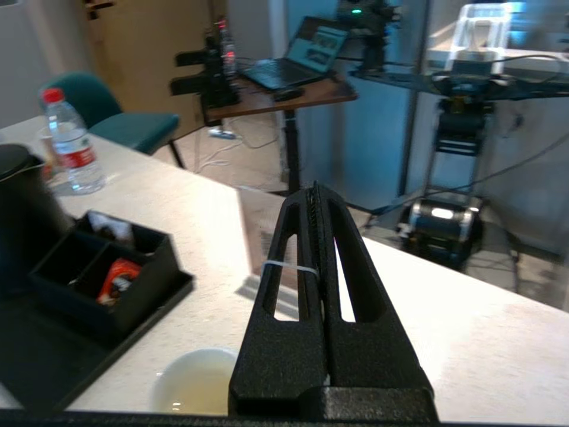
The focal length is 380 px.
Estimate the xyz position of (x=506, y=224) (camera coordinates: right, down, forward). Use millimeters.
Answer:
(892, 44, 1537)

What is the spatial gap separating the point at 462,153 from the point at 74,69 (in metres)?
2.170

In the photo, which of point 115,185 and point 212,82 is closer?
point 115,185

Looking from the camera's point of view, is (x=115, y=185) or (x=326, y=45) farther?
(x=326, y=45)

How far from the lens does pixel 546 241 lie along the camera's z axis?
4.868 ft

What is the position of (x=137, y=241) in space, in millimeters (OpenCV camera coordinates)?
(-210, 39, 546)

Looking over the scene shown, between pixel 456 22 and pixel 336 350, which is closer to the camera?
pixel 336 350

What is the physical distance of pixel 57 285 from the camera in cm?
49.2

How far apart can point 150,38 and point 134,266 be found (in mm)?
2431

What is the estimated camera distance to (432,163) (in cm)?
126.2

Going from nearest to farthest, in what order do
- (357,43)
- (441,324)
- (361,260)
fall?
(361,260) < (441,324) < (357,43)

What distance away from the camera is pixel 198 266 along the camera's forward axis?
595 millimetres

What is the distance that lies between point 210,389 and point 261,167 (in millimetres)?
2129

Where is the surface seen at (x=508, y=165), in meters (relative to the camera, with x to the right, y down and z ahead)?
(0.815, -0.176, 1.393)

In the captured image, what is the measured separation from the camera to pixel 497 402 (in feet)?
1.273

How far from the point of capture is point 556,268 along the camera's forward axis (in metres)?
1.420

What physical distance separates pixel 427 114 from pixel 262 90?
64.8cm

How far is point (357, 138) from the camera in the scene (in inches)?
67.98

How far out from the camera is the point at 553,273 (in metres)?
1.419

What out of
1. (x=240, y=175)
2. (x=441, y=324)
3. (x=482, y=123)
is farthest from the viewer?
(x=240, y=175)

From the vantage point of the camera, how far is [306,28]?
153.7 centimetres

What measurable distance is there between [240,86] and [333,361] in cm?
143.8

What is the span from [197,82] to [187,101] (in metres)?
1.732
